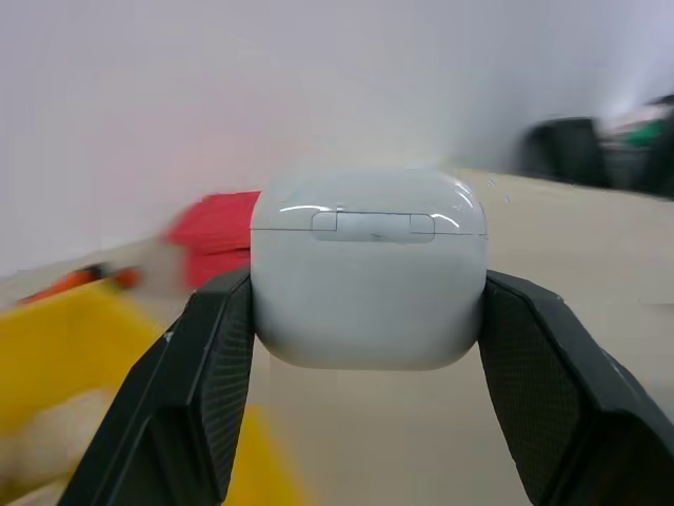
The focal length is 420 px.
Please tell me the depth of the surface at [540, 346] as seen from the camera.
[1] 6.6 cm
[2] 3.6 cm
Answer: [1]
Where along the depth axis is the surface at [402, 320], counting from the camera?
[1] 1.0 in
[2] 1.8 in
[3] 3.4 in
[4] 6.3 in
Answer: [3]
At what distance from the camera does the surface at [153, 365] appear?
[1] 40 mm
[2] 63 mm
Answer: [2]
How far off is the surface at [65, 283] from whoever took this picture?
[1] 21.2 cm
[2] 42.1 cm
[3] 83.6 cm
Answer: [2]
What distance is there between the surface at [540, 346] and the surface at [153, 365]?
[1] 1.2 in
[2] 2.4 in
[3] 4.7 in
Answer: [2]
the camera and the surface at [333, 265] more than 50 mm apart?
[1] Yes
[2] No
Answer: [1]
